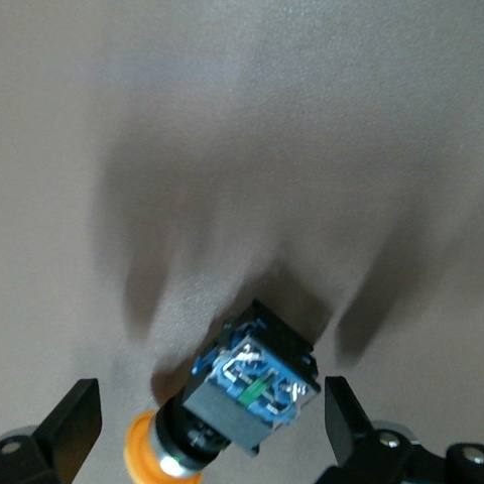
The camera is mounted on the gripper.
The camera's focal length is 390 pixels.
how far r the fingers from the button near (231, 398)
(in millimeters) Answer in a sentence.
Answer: Measured from the fingertips, the button near (231, 398) is 28 millimeters away.
